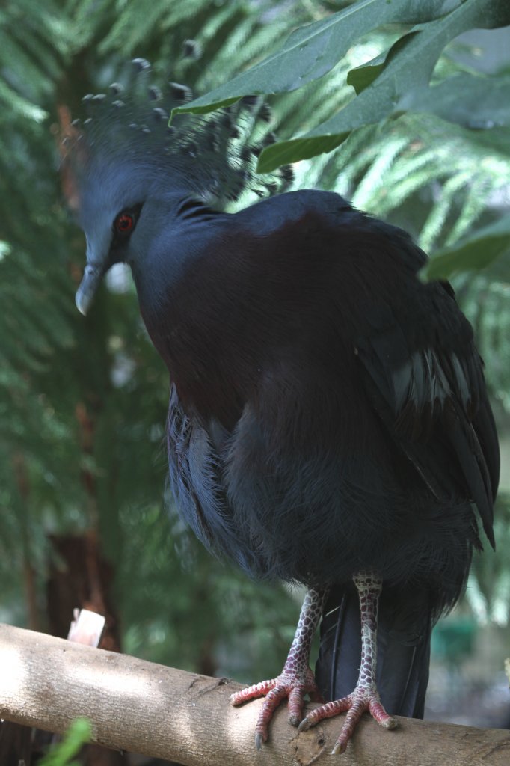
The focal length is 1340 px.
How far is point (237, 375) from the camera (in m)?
1.005
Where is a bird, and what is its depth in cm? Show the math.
Location: (296, 386)
Edges: (140, 59), (419, 713)
Size in pixels = √((419 − 140)² + (713 − 59)²) = 711 px
True size ≈ 55.0 cm
Depth = focal length × true size ÷ size in pixels = 1340 × 55.0 ÷ 711 = 103.7 cm
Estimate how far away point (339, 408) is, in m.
1.008
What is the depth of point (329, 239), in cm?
100.5
